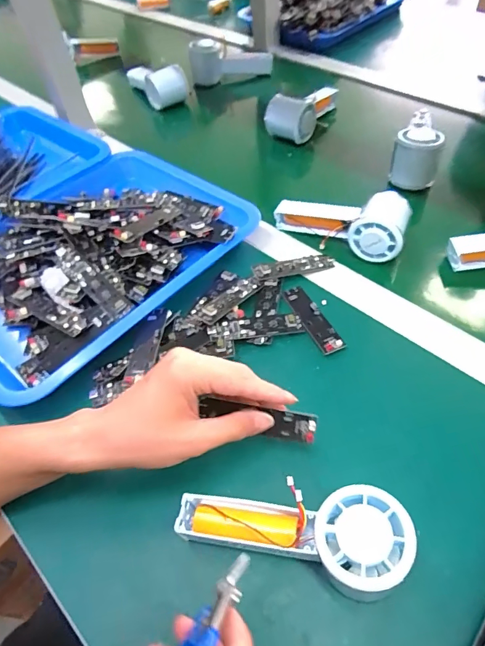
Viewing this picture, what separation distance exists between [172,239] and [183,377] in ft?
0.741

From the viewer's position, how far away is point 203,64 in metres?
0.796

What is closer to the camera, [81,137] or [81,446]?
[81,446]

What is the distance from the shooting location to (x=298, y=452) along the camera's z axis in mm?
346

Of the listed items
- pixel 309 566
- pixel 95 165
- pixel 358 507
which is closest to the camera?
pixel 358 507

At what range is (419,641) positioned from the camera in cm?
25.1

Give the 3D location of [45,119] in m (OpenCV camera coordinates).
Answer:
(-0.313, -0.324, 0.691)

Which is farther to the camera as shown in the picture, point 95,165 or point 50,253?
point 95,165

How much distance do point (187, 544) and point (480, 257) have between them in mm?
400

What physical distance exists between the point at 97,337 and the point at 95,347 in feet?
0.035

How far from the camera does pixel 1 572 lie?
0.719 meters

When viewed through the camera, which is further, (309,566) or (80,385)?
(80,385)

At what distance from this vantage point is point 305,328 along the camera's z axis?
0.414 meters

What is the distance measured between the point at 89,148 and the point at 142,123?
46.7cm

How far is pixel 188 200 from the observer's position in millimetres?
521

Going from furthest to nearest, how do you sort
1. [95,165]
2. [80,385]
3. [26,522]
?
[95,165] > [80,385] > [26,522]

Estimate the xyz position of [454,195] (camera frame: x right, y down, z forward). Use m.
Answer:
(0.388, -0.233, 0.769)

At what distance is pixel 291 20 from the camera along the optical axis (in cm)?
84.2

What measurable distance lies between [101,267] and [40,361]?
0.354 ft

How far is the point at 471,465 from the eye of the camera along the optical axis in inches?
12.76

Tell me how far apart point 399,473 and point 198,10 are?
1.313 m

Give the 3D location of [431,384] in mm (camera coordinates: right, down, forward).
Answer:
(168, 55, 372)

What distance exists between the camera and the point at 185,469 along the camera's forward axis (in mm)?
349
